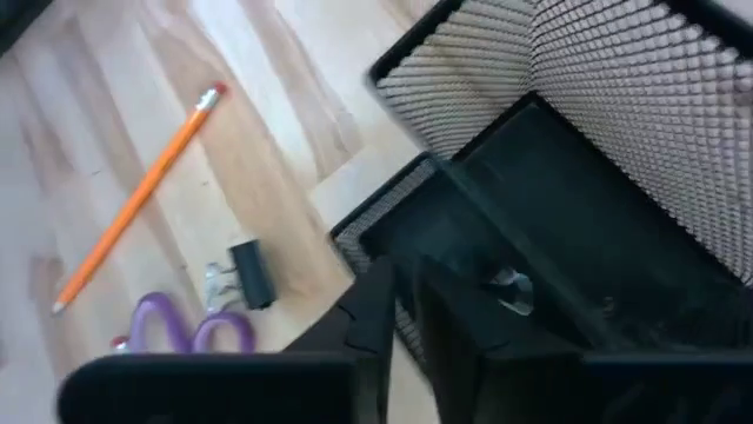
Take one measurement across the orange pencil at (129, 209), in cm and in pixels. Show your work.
True size ≈ 19.1 cm
Edges: (55, 312), (221, 83)
Size in the image = √((221 - 55)² + (312 - 83)²) = 283 px
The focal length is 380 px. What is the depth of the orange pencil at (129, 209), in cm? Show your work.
Distance from the camera = focal length · true size / size in the image = 380 · 19.1 / 283 = 25.6 cm
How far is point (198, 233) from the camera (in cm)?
22.7
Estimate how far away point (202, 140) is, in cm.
23.7
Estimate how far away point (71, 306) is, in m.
0.253
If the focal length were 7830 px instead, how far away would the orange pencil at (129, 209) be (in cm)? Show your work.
Distance from the camera = focal length · true size / size in the image = 7830 · 19.1 / 283 = 528.5 cm
